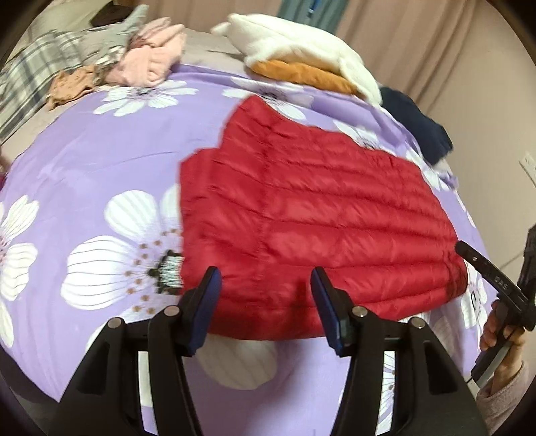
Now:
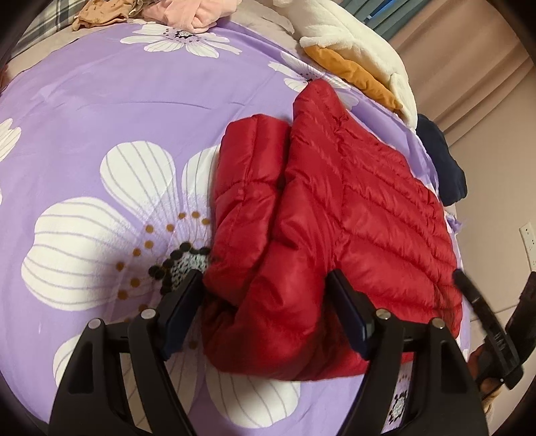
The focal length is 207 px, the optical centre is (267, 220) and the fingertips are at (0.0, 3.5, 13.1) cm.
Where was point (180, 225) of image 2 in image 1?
[164, 240]
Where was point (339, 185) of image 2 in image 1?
[255, 186]
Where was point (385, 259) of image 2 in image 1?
[311, 232]
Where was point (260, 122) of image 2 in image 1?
[199, 155]
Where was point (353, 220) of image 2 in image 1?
[272, 209]
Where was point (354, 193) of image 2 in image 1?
[272, 188]
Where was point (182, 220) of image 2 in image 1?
[164, 236]
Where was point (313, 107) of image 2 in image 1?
[235, 127]
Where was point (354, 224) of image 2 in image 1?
[274, 211]
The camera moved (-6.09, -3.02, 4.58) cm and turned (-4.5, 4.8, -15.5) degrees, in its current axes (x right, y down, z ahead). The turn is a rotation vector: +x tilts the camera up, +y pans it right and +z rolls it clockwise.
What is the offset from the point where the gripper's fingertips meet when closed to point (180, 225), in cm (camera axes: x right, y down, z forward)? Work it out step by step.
Match in image 1: (164, 240)
Lens distortion: too large to triangulate
Depth ≈ 14.2 cm
Right of the camera ≈ -6.4 cm
Down from the camera ≈ 0.4 cm
Offset = (right, down, depth) - fingertips = (-6.4, 0.4, 14.2) - (0.0, 3.5, 13.1) = (-6.4, -3.1, 1.1) cm
Is that point where the fingertips would close? no
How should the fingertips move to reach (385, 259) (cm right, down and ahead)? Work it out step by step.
Match in image 1: (311, 232)
Lens distortion: too large to triangulate
Depth ≈ 13.9 cm
Right of the camera ≈ 9.0 cm
Down from the camera ≈ 3.0 cm
Offset = (right, down, depth) - fingertips = (9.0, 3.0, 13.9) - (0.0, 3.5, 13.1) = (9.0, -0.5, 0.8) cm
Is that point where the fingertips would close? no
